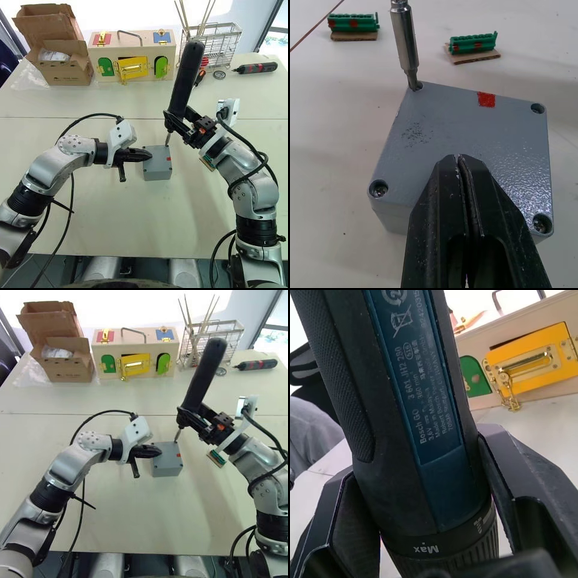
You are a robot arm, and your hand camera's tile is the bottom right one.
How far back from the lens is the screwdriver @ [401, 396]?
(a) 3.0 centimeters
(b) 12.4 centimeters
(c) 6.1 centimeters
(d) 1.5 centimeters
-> (c) 6.1 centimeters
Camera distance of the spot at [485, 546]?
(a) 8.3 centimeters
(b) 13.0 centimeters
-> (a) 8.3 centimeters
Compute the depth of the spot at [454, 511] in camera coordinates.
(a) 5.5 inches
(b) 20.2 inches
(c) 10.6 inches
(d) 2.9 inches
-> (d) 2.9 inches
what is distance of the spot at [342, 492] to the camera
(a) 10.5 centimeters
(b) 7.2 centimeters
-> (b) 7.2 centimeters
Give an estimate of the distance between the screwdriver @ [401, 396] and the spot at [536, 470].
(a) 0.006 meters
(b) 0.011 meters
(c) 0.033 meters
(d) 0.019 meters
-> (c) 0.033 meters
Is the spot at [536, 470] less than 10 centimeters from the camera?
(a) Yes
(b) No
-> (a) Yes
